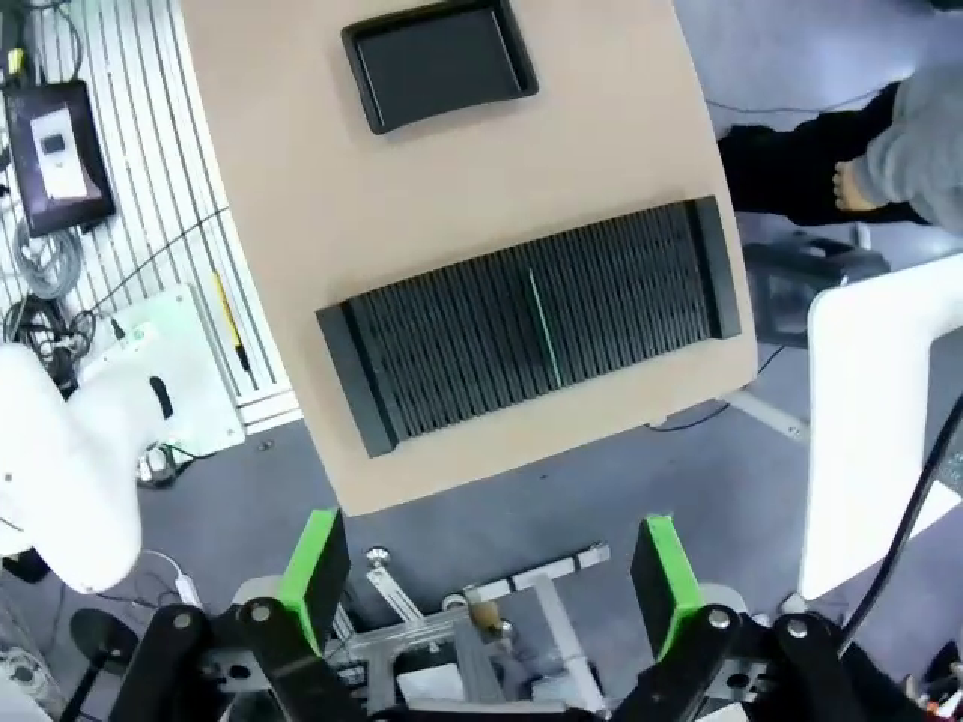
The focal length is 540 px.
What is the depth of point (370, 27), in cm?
50.1
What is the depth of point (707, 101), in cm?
142.6
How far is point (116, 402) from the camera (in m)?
0.487
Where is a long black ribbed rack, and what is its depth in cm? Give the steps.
Position in the image: (453, 354)
Endpoints: (512, 247), (560, 388)
Apparent size = √((560 - 512)² + (388 - 247)²) = 149 px
Actual size ≈ 17.5 cm
Depth = focal length · actual size / apparent size = 540 · 17.5 / 149 = 63.4 cm
